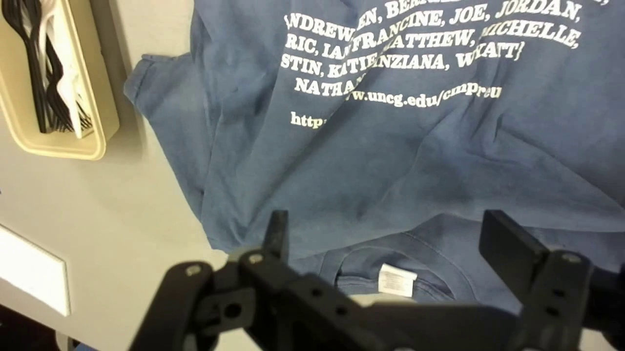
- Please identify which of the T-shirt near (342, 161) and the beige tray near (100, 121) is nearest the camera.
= T-shirt
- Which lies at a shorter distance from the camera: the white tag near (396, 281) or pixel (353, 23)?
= pixel (353, 23)
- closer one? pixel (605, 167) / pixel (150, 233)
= pixel (605, 167)
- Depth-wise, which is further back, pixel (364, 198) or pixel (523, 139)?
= pixel (364, 198)
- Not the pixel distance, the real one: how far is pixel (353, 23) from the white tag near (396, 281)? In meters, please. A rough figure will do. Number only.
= 0.25
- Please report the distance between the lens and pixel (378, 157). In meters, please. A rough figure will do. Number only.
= 0.32
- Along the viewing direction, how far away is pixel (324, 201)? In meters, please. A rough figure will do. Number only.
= 0.36
